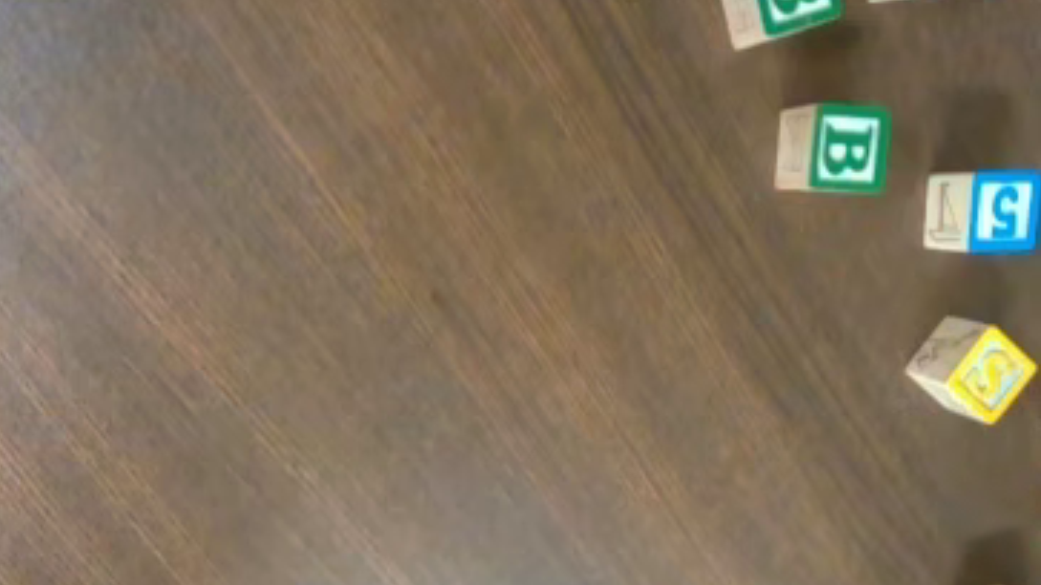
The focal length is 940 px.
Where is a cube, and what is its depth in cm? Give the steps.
Position in the image: (967, 368)
Opposite edges: (932, 333), (1010, 404)
Size in pixels = sqrt((1010 - 932)^2 + (404 - 333)^2) = 105 px
Actual size: about 4.3 cm
Distance = focal length * actual size / size in pixels = 940 * 4.3 / 105 = 38.5 cm
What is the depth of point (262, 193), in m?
0.33
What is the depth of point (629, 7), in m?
0.34
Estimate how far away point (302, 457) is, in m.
0.35
